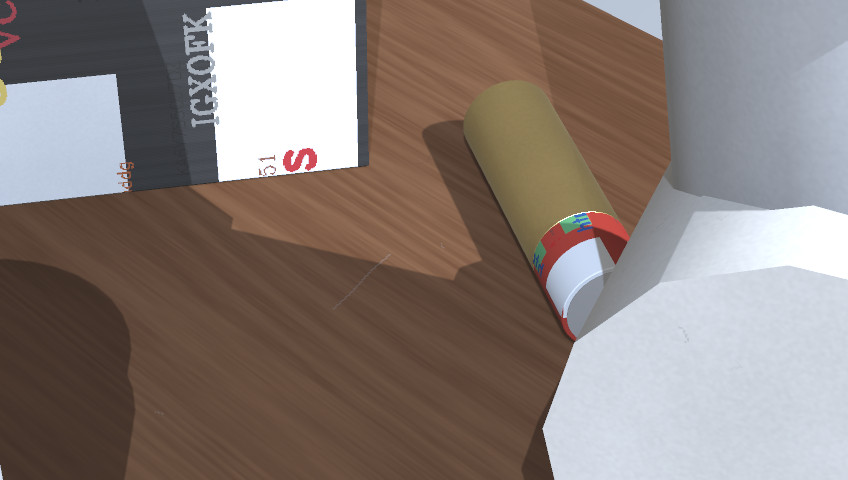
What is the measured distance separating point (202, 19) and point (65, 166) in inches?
1.88

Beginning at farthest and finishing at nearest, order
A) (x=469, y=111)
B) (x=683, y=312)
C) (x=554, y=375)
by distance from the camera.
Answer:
(x=469, y=111) → (x=554, y=375) → (x=683, y=312)

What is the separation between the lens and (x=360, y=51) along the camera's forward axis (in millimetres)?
436

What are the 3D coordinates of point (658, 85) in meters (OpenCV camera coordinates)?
(0.057, -0.038, 0.484)

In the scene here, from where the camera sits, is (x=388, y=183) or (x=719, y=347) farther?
(x=388, y=183)

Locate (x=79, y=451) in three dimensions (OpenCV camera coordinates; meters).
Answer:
(-0.067, 0.041, 0.383)

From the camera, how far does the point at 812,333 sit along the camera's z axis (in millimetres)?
215

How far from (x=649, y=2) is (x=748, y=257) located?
1.008ft

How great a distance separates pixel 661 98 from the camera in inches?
18.87

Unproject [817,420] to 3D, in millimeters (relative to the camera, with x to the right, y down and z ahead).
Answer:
(44, 20, 222)

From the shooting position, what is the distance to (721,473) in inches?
9.16

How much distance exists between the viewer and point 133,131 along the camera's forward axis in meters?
0.438

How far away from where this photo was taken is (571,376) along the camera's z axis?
233 millimetres

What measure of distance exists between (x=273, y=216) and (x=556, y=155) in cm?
6.6

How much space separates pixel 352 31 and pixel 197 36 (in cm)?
3.4

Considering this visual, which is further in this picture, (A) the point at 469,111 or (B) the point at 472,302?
(A) the point at 469,111

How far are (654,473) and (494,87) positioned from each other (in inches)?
8.62

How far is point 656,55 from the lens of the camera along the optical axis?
1.621ft

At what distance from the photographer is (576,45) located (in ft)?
1.633

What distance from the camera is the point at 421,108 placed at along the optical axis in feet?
1.560

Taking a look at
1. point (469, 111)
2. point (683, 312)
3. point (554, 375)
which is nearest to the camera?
point (683, 312)
